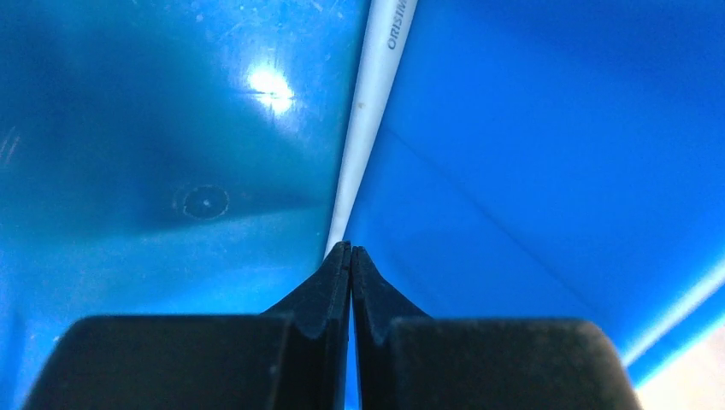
the white toothbrush seen at column 369, row 120 distance from viewpoint: 14 centimetres.
farther item, pixel column 366, row 181 vs pixel column 185, row 36: Pixel column 366, row 181.
pixel column 363, row 56 range from camera: 13 centimetres.
measured depth of pixel column 259, row 295: 18 centimetres.
camera depth of pixel column 444, row 231: 12 centimetres.
the white toothbrush seen at column 369, row 120 distance from pixel column 185, row 36: 7 centimetres.
pixel column 641, row 165 range from camera: 8 centimetres.
pixel column 447, row 172 observed depth: 12 centimetres.
